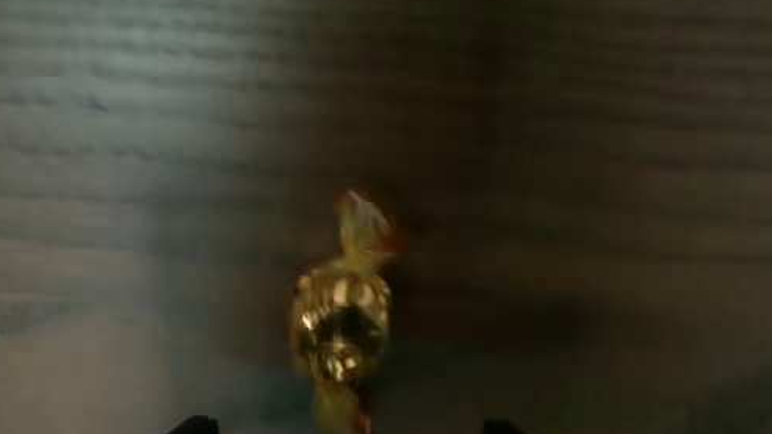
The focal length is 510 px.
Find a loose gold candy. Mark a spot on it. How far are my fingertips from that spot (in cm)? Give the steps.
Where the fingertips would meet: pixel (357, 421), depth ≈ 9.9 cm
Loose gold candy: pixel (340, 331), depth ≈ 9.6 cm
Forward = object depth - fingertip depth = 9.6 - 9.9 = -0.3 cm
Right of the fingertips ≈ -0.3 cm
Down from the fingertips ≈ -1.8 cm
Distance = √(forward² + right² + down²) = √((-0.3)² + (-0.3)² + (-1.8)²) = 1.8 cm
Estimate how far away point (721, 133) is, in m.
0.100
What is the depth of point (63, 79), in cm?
9.3
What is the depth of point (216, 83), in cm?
9.4
